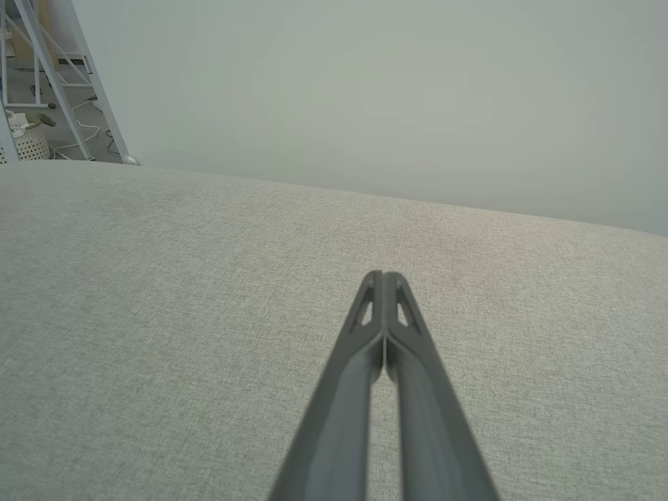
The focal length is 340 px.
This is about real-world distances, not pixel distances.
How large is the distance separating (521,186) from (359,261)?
41.1cm

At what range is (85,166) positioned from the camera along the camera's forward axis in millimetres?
545

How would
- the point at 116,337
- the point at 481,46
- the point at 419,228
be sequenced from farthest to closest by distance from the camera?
1. the point at 481,46
2. the point at 419,228
3. the point at 116,337

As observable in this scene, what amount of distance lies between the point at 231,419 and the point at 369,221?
249 millimetres

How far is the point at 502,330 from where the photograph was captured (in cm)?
26.4

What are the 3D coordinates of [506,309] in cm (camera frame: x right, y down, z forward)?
(14.9, 5.2, 28.1)

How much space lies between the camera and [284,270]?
1.063ft

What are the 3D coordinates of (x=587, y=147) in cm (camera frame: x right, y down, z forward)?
(40.6, -16.5, 50.1)

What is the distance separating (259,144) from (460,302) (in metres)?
0.557

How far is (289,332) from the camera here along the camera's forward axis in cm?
26.9

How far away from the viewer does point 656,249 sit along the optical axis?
1.203 ft

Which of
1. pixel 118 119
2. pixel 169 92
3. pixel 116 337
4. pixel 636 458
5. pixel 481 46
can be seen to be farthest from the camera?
pixel 118 119

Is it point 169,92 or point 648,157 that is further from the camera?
point 169,92

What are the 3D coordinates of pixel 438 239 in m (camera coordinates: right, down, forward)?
(0.116, -0.013, 0.369)

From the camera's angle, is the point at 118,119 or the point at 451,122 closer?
the point at 451,122

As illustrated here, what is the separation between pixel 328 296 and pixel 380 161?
40.9cm

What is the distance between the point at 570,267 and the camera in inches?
12.93

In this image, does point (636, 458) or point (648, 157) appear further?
point (648, 157)

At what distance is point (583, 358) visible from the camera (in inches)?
9.53

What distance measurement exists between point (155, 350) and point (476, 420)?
230 millimetres

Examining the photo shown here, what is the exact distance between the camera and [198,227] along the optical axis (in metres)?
0.383

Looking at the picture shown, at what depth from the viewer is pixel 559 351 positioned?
0.812 feet

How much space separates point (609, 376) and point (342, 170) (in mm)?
548
